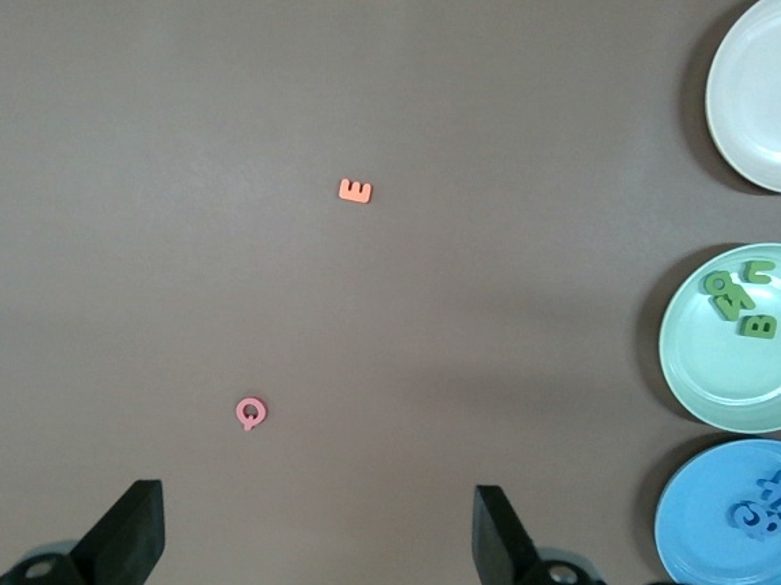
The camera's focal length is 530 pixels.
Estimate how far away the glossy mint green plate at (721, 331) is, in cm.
56.4
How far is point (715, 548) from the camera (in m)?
0.58
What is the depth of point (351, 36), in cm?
53.8
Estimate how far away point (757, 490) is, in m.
0.57
